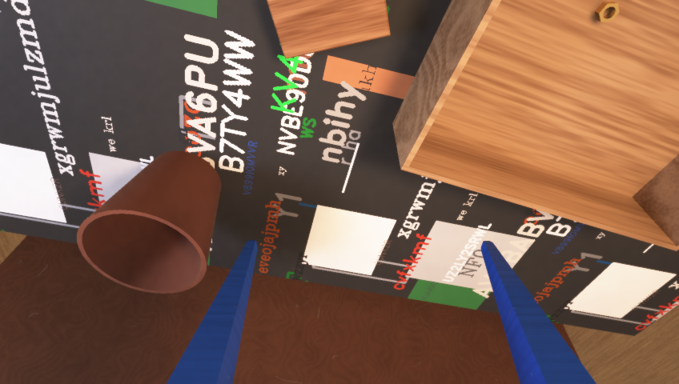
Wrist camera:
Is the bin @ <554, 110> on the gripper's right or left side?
right
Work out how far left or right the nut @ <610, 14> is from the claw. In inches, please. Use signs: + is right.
5.6
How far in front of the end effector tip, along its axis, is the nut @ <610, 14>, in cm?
13.8
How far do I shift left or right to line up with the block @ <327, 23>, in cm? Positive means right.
-1.9
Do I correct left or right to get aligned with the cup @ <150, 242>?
left
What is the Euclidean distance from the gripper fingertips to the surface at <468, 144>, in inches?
6.6
